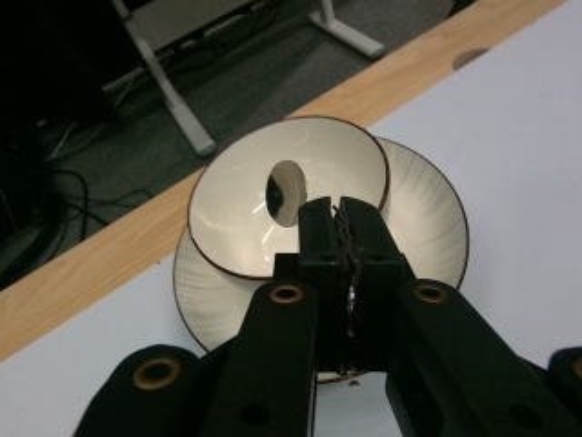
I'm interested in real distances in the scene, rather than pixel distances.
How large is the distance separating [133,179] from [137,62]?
726 millimetres

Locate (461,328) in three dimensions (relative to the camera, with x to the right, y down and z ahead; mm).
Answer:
(28, 18, 64)

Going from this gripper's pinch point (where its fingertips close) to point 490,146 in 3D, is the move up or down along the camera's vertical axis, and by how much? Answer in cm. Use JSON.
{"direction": "up", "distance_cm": 5.6}

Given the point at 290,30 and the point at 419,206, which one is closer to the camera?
the point at 419,206

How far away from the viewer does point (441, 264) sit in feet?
0.72

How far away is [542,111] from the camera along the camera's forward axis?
298 millimetres

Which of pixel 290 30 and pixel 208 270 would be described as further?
pixel 290 30

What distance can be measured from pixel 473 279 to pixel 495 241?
1.23 inches

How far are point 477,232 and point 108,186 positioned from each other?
4.828 feet

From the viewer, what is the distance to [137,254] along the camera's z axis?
345 millimetres

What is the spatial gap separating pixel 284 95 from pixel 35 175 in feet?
3.21

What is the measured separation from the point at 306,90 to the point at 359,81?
3.850 feet

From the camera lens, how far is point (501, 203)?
0.851 ft

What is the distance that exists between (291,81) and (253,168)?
4.704 feet

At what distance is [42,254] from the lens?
52.21 inches

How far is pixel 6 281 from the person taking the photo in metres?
1.21

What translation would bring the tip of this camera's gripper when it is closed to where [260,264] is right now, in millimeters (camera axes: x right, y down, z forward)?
(-31, 27, 136)

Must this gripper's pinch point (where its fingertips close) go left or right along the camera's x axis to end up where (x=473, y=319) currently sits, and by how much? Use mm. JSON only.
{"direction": "right", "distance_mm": 19}

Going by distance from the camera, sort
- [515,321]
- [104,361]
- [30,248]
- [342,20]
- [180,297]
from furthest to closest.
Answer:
[342,20], [30,248], [104,361], [180,297], [515,321]

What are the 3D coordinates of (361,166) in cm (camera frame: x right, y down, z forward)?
(4.2, -3.1, 23.3)

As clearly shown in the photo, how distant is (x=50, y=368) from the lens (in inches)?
10.71

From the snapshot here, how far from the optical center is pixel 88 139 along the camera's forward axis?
171.3 cm

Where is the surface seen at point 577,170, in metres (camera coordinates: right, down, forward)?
(0.192, -0.032, 0.259)

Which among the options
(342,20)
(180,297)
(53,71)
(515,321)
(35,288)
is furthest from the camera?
(342,20)

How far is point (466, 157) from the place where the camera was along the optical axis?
0.953 ft

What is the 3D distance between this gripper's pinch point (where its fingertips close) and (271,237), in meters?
0.15

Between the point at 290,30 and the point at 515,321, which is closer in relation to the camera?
the point at 515,321
